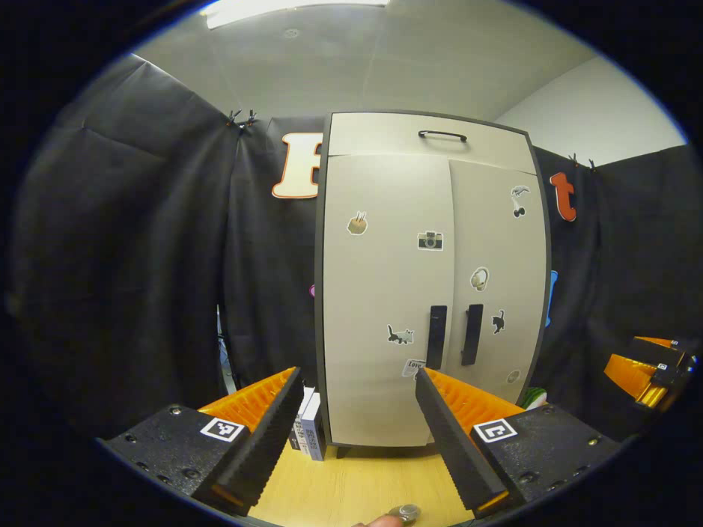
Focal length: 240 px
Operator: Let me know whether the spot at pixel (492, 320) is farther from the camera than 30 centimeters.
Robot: yes
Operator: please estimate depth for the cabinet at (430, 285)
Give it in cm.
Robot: roughly 42.3 centimeters
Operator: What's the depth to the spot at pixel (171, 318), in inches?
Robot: roughly 19.9 inches
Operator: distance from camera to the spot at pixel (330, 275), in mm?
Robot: roughly 454 millimeters
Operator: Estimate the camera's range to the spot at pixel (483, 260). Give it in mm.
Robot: roughly 424 millimeters
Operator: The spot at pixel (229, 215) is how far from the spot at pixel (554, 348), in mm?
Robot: roughly 1476 millimeters
